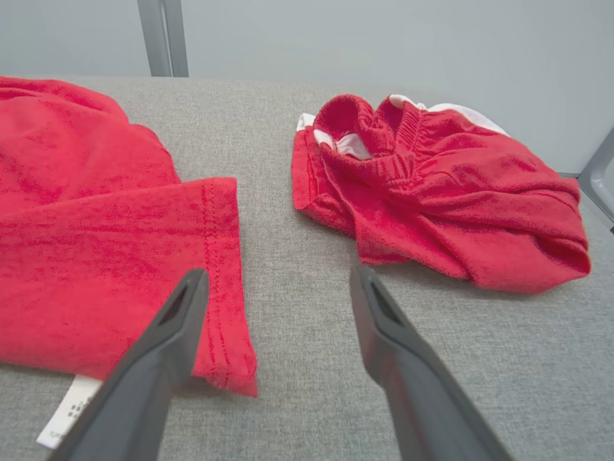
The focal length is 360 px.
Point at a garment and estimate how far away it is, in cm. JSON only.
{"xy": [414, 177], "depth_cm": 19.0}
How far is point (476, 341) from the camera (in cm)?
17.2
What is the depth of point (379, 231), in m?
0.180
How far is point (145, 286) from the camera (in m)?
0.163
